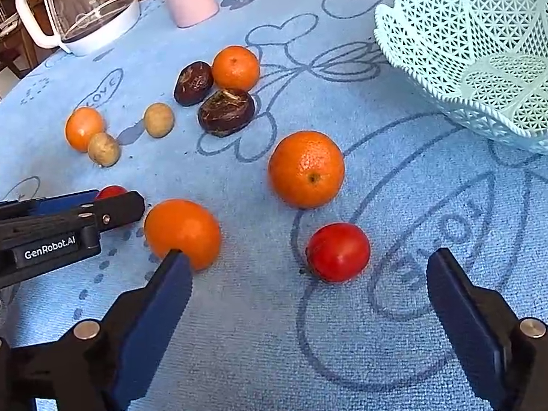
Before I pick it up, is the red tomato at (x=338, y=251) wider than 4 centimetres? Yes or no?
No
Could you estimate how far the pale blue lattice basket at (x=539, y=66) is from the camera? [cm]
23.4 centimetres
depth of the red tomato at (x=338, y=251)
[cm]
15.1 centimetres
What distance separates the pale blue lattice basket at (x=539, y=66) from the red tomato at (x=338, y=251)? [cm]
21.2 centimetres
